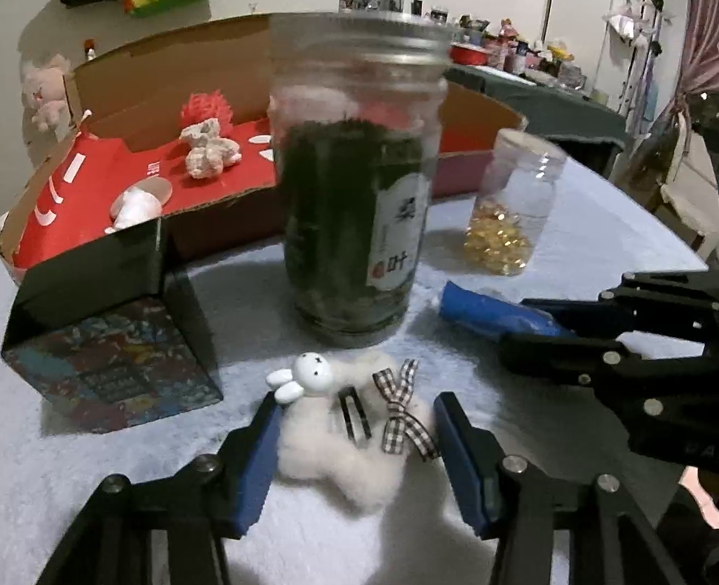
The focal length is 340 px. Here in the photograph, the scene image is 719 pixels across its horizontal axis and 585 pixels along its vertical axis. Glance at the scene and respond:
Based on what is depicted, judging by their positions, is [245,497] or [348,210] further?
[348,210]

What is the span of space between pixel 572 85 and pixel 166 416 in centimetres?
161.1

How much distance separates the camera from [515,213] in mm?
162

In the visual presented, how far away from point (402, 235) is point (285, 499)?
0.099 m

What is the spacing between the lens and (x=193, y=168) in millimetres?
227

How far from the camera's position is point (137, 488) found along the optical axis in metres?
0.061

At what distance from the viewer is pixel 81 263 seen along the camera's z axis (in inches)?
3.31

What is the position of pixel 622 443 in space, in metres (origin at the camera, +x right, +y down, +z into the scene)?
(0.125, 0.069, 0.110)

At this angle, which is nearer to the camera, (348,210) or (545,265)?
(348,210)

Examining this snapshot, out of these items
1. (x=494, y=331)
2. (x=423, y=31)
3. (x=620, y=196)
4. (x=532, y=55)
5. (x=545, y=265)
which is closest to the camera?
(x=423, y=31)

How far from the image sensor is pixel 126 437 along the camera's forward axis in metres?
0.105

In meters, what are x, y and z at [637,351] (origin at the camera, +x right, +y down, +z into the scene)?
(0.168, 0.032, 0.149)

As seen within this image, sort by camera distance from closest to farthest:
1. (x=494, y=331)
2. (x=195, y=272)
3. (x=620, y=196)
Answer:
(x=494, y=331)
(x=195, y=272)
(x=620, y=196)

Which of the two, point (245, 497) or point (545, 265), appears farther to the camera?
point (545, 265)

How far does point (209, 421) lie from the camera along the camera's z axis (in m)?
0.117

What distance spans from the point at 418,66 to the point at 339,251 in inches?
2.52

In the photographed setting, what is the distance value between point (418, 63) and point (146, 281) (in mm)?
93

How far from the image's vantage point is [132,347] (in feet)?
0.278

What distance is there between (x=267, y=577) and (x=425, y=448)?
0.232 ft

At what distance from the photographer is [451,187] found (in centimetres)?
23.4

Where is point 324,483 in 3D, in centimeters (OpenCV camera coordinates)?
(-1.2, 6.7, 10.3)

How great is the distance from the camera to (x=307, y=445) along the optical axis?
0.099 meters

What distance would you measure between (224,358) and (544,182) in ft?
0.581
